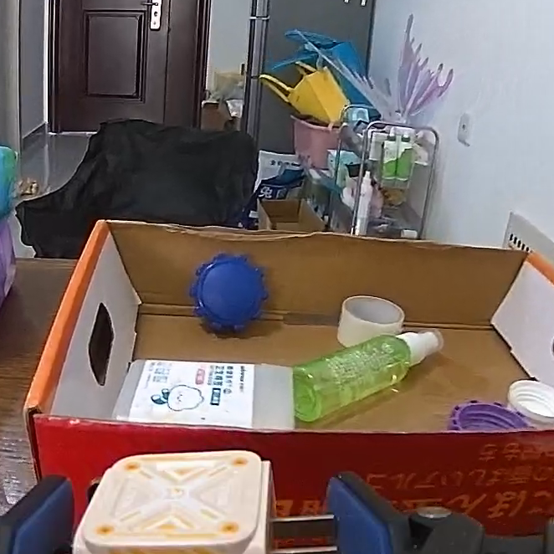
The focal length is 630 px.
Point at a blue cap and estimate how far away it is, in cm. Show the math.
Location: (231, 285)
Endpoints: (200, 316), (257, 267)
Size in the image = √((257 - 200)² + (316 - 267)²) = 75 px
Real size ≈ 5.1 cm
Distance = focal length · real size / size in the image = 630 · 5.1 / 75 = 42.8 cm
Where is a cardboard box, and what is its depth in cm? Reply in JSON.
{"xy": [505, 312], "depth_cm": 45.0}
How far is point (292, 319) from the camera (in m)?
0.455
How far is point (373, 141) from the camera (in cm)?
182.1
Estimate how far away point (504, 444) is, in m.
0.237
